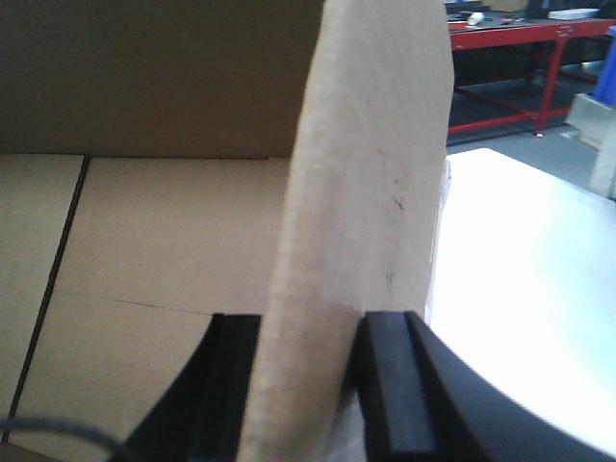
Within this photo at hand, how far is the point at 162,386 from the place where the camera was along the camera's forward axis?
0.343 meters

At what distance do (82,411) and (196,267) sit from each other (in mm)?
132

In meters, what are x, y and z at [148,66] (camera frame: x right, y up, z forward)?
(-0.085, 0.079, 0.257)

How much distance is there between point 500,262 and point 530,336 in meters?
0.156

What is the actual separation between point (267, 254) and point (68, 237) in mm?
179

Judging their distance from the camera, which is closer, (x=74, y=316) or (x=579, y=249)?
(x=74, y=316)

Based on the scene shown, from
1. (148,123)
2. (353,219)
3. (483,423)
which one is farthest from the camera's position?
(148,123)

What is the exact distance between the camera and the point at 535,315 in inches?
25.57

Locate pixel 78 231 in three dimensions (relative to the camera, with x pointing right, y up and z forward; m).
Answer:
(-0.195, -0.015, 0.408)

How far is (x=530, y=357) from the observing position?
590 millimetres

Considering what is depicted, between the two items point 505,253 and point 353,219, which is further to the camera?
point 505,253

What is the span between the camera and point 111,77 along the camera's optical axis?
0.899 feet

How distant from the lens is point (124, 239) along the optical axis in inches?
15.58

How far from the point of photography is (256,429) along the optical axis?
0.233 ft

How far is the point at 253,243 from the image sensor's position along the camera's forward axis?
366 mm

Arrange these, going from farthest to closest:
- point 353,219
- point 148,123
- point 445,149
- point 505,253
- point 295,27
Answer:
point 505,253, point 148,123, point 445,149, point 295,27, point 353,219

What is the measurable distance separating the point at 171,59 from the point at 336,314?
197mm

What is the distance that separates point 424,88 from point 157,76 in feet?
0.504

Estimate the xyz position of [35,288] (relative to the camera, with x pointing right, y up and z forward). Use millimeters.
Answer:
(-224, -62, 396)

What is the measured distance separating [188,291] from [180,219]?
2.42 inches

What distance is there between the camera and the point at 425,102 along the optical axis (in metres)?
0.197

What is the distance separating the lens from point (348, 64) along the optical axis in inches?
3.94

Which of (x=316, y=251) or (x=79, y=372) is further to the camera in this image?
(x=79, y=372)
